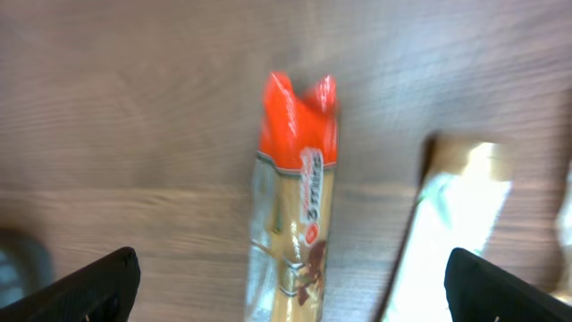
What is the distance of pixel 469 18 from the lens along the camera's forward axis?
8.56 inches

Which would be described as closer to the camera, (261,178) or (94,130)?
(261,178)

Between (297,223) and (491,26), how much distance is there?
207mm

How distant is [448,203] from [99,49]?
1.153ft

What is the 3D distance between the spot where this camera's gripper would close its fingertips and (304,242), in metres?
0.127

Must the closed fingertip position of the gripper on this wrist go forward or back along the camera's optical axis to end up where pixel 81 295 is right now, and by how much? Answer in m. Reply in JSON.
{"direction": "back", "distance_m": 0.027}

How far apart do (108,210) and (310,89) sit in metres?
0.261

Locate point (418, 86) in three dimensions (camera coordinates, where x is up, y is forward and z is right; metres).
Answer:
(0.061, 0.233, 0.106)

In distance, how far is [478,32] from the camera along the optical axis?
0.714ft

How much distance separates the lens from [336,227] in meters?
0.268

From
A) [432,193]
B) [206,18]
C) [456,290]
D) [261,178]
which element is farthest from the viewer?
[206,18]

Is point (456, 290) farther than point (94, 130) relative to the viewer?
No

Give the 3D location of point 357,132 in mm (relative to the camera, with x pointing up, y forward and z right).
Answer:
(25, 250, 61)

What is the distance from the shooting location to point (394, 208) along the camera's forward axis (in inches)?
9.96

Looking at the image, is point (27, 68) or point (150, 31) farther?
point (27, 68)

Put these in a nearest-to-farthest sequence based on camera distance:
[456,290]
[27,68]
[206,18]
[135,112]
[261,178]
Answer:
[456,290] < [261,178] < [206,18] < [135,112] < [27,68]

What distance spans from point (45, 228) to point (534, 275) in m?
0.514

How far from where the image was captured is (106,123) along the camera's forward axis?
0.308 metres

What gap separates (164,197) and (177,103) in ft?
0.325

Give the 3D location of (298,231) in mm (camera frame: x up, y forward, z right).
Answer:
(-51, 215, 8)

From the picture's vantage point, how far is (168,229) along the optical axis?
31.1 cm

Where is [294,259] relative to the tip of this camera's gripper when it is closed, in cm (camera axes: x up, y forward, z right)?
(-4.1, 12.6, 0.6)

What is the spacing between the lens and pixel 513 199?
0.230 meters

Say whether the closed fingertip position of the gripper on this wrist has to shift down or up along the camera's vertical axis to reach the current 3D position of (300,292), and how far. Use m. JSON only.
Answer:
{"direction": "down", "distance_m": 0.072}

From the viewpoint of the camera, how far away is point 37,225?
13.97 inches

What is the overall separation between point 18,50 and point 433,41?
1.395ft

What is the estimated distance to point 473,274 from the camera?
0.253 feet
